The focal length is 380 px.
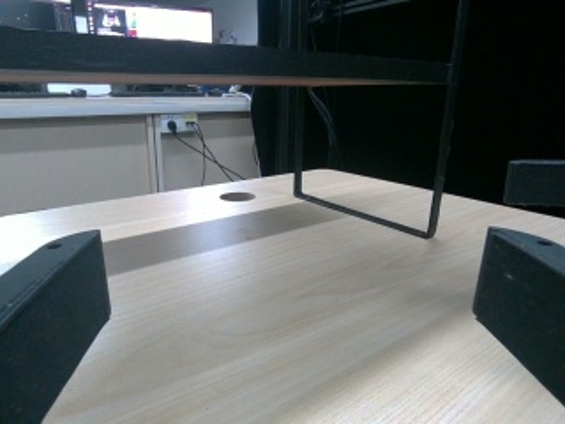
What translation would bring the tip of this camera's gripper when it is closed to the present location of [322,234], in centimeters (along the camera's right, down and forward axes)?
(3.9, 1.6, 30.1)

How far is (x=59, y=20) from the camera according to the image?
1632 mm

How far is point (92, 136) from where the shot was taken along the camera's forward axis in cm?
147.2

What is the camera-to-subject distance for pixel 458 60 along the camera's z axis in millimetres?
364

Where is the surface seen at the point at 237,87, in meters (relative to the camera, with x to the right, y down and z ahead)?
(-0.243, -0.666, 2.041)

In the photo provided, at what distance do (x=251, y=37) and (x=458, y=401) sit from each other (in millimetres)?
5452

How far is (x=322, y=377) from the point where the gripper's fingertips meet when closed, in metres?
0.123

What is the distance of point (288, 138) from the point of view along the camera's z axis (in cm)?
161.0

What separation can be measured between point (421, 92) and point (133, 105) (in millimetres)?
1086

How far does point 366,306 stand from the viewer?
0.275 meters

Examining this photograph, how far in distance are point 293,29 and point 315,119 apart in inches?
13.81

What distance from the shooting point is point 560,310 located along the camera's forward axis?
72 mm

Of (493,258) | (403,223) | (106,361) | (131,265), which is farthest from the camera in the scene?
(403,223)

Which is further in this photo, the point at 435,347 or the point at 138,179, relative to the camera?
the point at 138,179

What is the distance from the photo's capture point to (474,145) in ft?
3.726

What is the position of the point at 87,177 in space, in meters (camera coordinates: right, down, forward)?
(-0.783, -0.138, 1.490)

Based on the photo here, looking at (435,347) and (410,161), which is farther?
(410,161)

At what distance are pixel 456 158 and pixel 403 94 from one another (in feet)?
0.903

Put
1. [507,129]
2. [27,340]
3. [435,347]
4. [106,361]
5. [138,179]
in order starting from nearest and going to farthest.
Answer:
[27,340]
[106,361]
[435,347]
[507,129]
[138,179]

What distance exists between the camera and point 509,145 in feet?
3.492

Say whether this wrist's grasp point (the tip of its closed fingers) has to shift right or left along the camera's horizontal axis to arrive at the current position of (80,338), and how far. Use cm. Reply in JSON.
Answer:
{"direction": "left", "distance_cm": 4.6}

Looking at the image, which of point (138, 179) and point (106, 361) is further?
point (138, 179)

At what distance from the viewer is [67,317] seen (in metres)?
0.075

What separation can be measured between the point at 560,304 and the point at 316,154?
5.159ft

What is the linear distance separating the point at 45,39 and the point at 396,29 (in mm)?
1288

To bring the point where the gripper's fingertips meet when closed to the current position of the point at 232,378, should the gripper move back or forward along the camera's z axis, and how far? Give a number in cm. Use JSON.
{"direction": "forward", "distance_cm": 8.6}

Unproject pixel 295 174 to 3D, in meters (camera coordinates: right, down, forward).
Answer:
(0.019, -0.056, 0.574)
